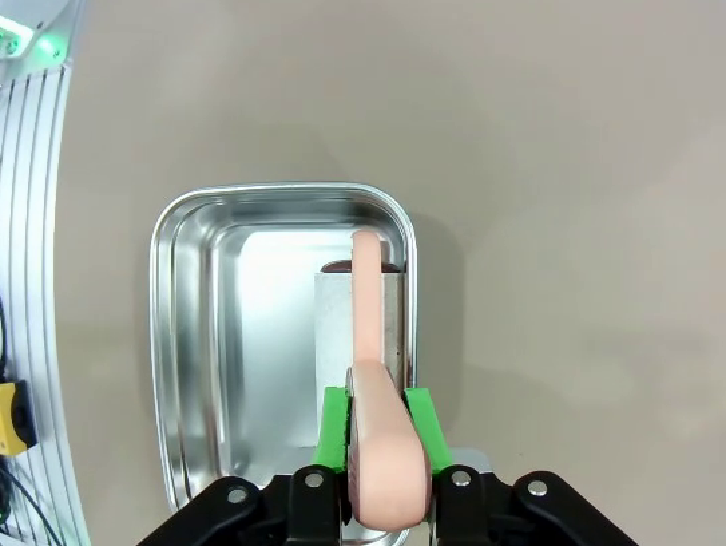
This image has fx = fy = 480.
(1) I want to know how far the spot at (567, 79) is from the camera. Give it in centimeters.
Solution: It's about 25.1 centimetres away.
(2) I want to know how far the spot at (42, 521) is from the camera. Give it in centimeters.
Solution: It's about 45.7 centimetres away.
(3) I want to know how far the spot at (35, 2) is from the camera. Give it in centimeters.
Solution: It's about 39.9 centimetres away.
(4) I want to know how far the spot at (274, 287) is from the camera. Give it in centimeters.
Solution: It's about 26.9 centimetres away.
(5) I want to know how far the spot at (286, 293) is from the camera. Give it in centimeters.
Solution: It's about 26.8 centimetres away.
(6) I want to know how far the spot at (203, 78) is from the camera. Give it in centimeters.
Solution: It's about 27.6 centimetres away.
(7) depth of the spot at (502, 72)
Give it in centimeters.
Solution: Approximately 25.5 centimetres.
